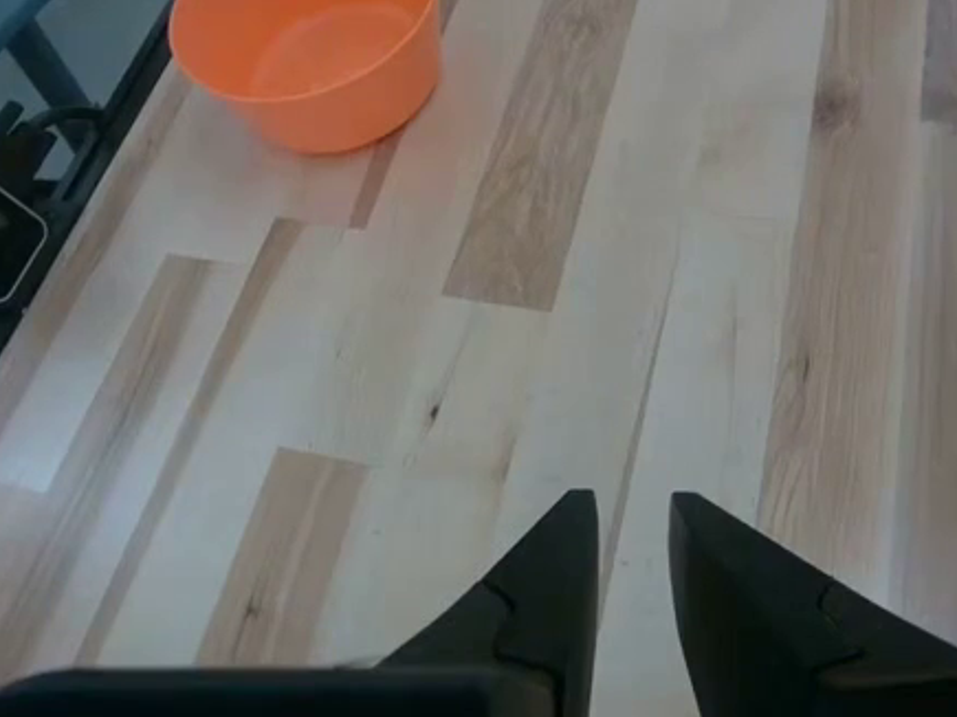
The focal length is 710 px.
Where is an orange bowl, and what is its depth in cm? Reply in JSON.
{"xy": [320, 62], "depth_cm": 34.8}
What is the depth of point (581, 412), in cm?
26.0
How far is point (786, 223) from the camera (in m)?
0.283
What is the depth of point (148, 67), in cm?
36.4
